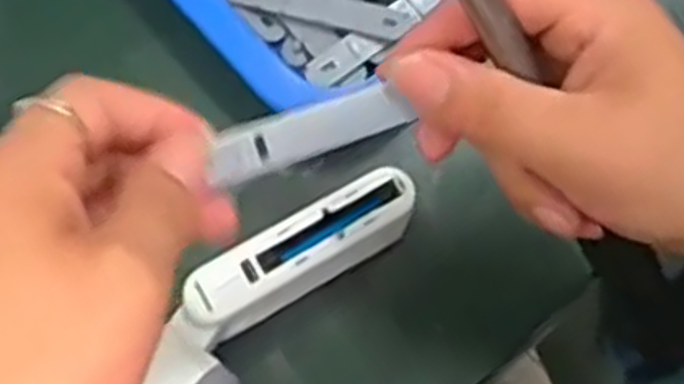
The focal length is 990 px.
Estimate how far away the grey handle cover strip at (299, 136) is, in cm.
31.3
